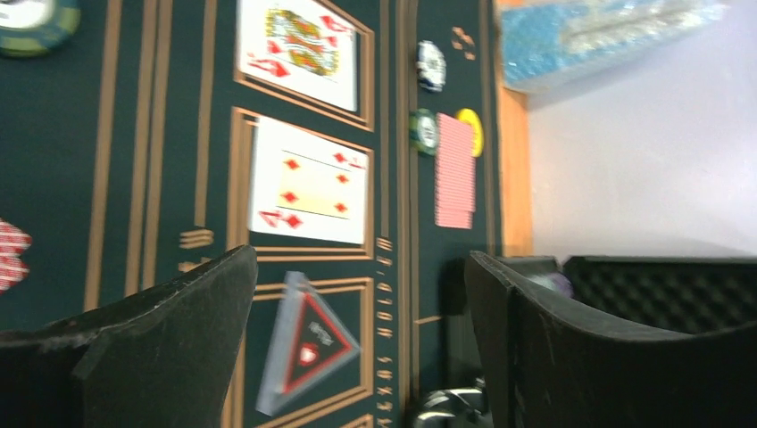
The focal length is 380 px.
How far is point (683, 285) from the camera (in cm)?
39.9
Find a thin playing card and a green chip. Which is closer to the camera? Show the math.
Thin playing card: at (308, 198), depth: about 22.8 cm
Green chip: at (424, 128), depth: about 32.5 cm
Compare the depths: 22.8 < 32.5
Closer: thin playing card
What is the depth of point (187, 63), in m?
0.176
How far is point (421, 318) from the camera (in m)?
0.314
